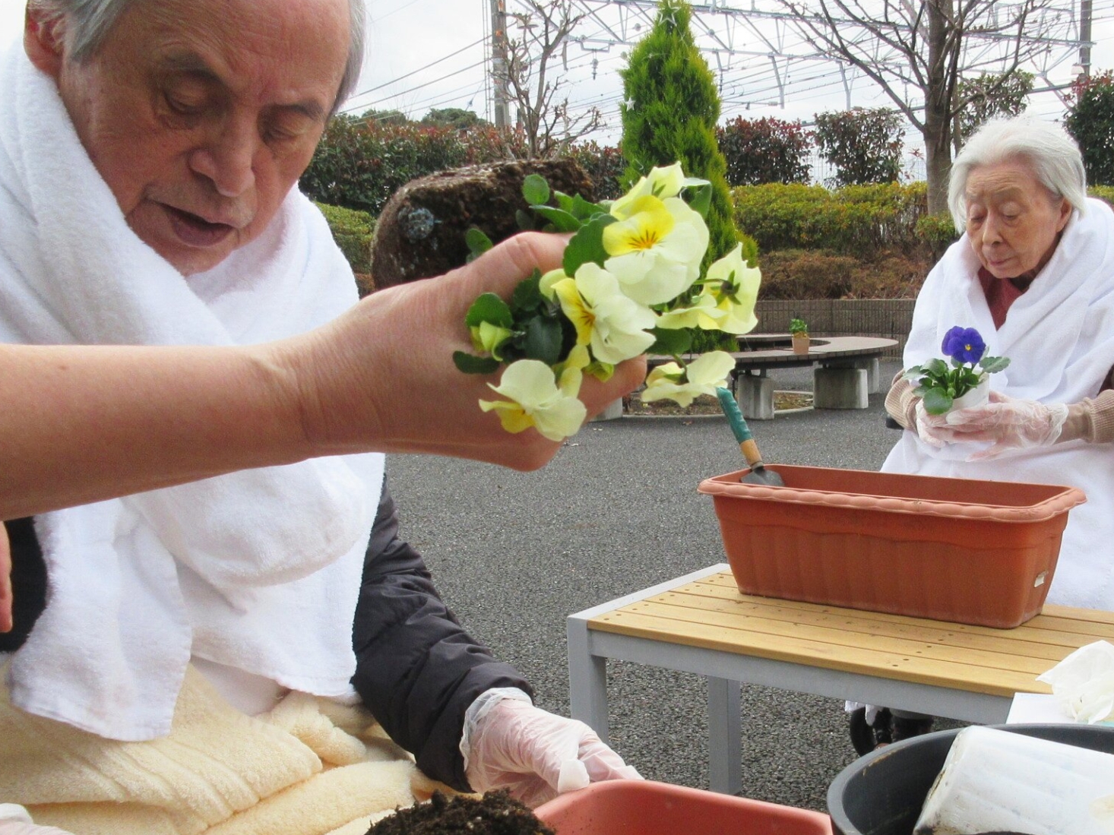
direct distance the beige blanket on lap at (163, 821)–the orange rectangular planter at (895, 541):
1.24 m
